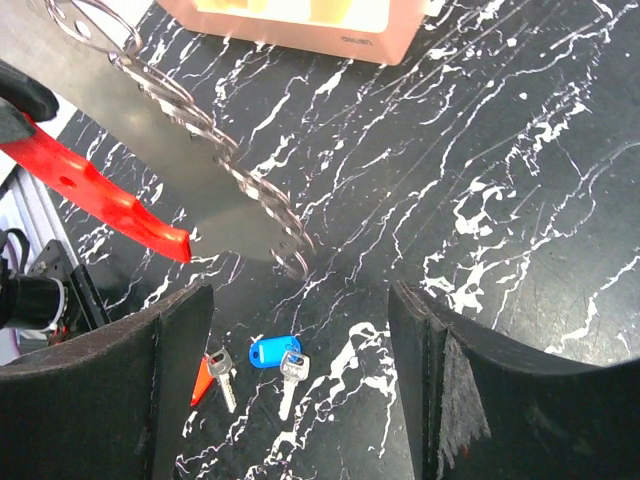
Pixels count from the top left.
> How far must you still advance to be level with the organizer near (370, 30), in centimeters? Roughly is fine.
24 cm forward.
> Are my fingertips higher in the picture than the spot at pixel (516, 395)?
Yes.
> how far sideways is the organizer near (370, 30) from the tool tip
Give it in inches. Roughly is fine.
2 in to the right.
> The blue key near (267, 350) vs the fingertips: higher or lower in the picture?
The blue key near (267, 350) is lower in the picture.
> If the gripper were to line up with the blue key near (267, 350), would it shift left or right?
It's left for the blue key near (267, 350).
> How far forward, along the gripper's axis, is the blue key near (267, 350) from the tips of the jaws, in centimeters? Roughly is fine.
That'd be 6 cm.
